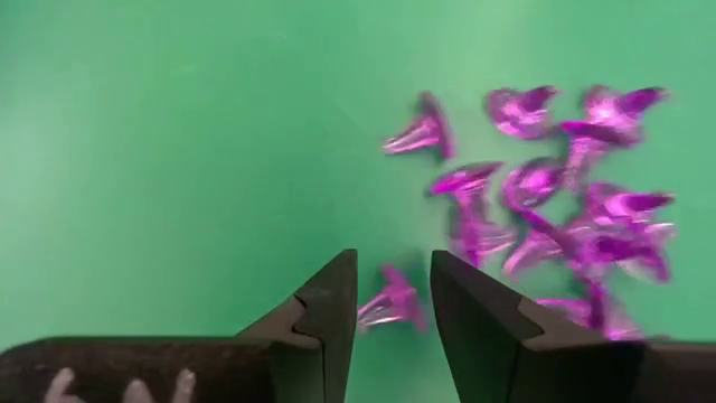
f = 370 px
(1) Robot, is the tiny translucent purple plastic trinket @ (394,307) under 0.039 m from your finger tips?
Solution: yep
